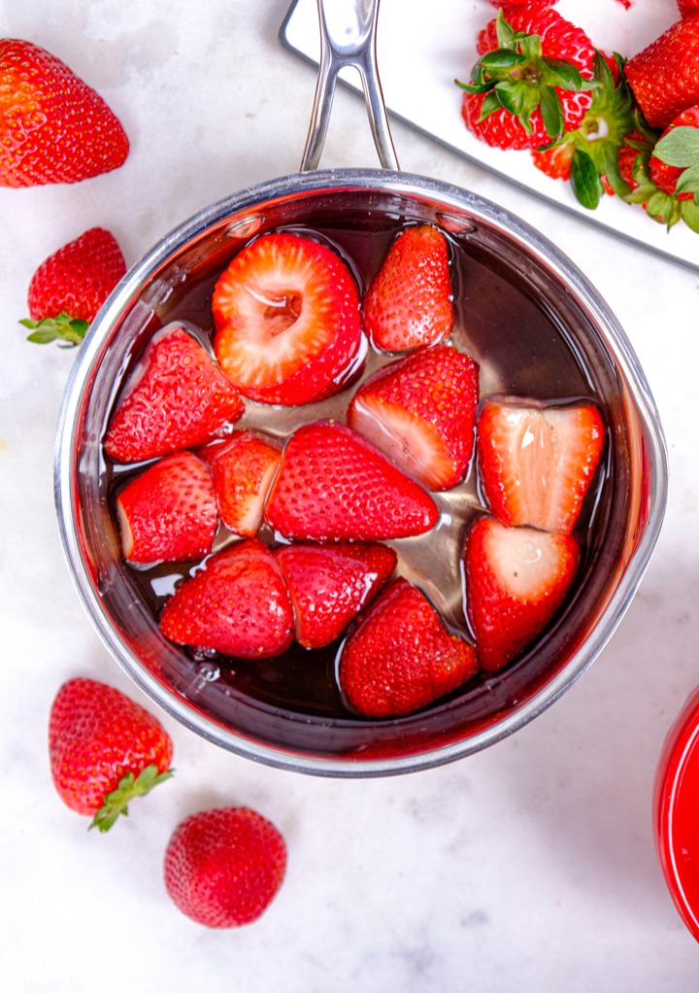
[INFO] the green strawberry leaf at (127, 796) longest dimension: 29 mm
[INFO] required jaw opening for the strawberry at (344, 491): 28 mm
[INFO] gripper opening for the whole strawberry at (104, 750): 36 mm
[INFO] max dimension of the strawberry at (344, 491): 43 mm
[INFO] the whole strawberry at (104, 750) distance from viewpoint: 420 mm
